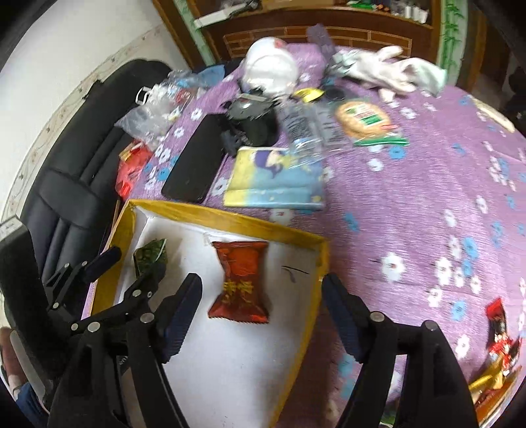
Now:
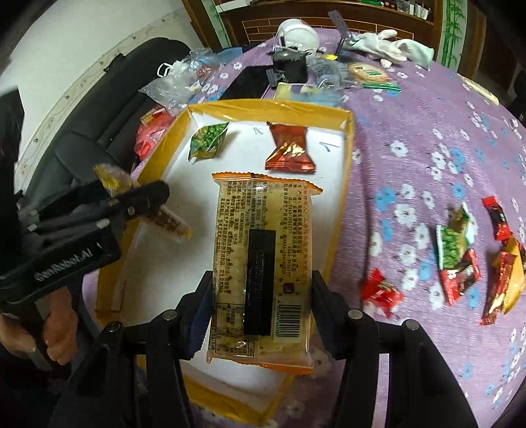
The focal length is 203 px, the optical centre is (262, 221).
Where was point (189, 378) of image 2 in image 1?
out of view
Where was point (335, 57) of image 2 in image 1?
[319, 93]
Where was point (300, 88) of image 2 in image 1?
[267, 157]
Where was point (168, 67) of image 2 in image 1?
[147, 93]
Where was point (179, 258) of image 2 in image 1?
hidden
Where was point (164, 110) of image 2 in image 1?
[142, 144]
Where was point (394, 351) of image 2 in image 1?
on the gripper
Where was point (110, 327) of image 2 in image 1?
on the gripper
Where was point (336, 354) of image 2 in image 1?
on the gripper
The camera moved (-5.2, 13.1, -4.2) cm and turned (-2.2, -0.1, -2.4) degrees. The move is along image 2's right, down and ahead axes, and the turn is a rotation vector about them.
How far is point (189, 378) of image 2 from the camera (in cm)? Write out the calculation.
Same point in image 1: out of view, so can't triangulate
Estimated depth ≈ 15.0 cm
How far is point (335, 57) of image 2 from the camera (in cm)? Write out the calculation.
Same point in image 1: (319, 93)
Lens distortion: too large to triangulate
Estimated depth ≈ 28.3 cm
